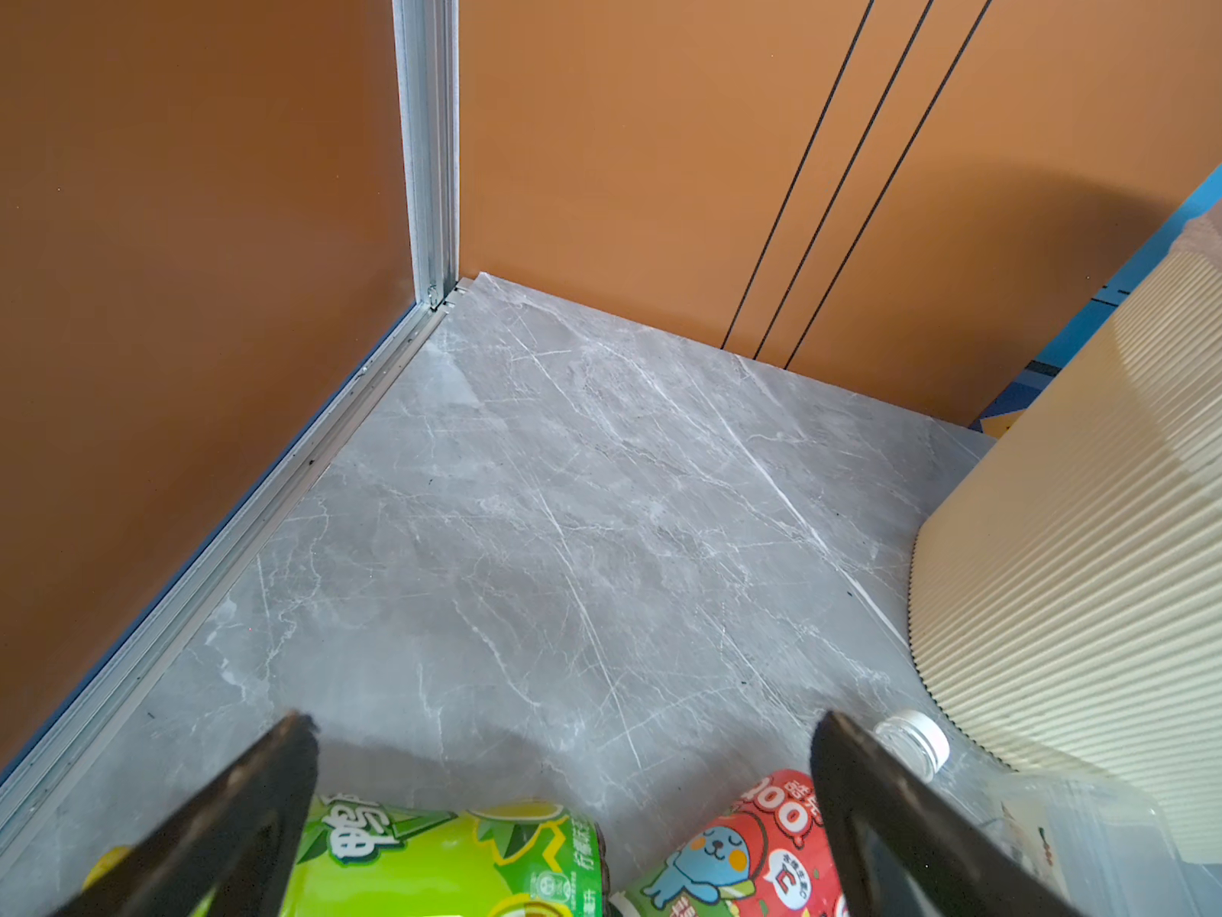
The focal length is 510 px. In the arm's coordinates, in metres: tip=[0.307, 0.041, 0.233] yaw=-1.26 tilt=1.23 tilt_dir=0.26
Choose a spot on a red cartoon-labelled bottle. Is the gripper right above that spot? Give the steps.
Red cartoon-labelled bottle: pixel (754, 867)
Spot straight below the gripper: (500, 869)
Gap right in the picture ≈ 0.110 m
Gap up in the picture ≈ 0.002 m
Picture right, in the arm's axes = (cos(yaw), sin(yaw)) = (cos(-1.26), sin(-1.26)) = (0.306, -0.952)
Picture up, in the arm's axes = (-sin(yaw), cos(yaw)) = (0.952, 0.306)
Move = gap right × picture right + gap up × picture up = 0.110 × (0.306, -0.952) + 0.002 × (0.952, 0.306) = (0.036, -0.104) m
New position = tip + move = (0.307, 0.041) + (0.036, -0.104) = (0.343, -0.063) m
Distance to move = √(0.036² + (-0.104)²) = 0.110 m
Lined up (within 0.02 m)? 0.110 ≥ 0.02, so no
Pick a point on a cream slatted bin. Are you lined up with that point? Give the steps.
Cream slatted bin: pixel (1115, 578)
Spot straight below the gripper: (500, 869)
Gap right in the picture ≈ 0.280 m
Gap up in the picture ≈ 0.098 m
Picture right, in the arm's axes = (cos(yaw), sin(yaw)) = (cos(-1.26), sin(-1.26)) = (0.306, -0.952)
Picture up, in the arm's axes = (-sin(yaw), cos(yaw)) = (0.952, 0.306)
Move = gap right × picture right + gap up × picture up = 0.280 × (0.306, -0.952) + 0.098 × (0.952, 0.306) = (0.179, -0.237) m
New position = tip + move = (0.307, 0.041) + (0.179, -0.237) = (0.486, -0.196) m
Distance to move = √(0.179² + (-0.237)²) = 0.297 m
Lined up (within 0.02 m)? 0.297 ≥ 0.02, so no
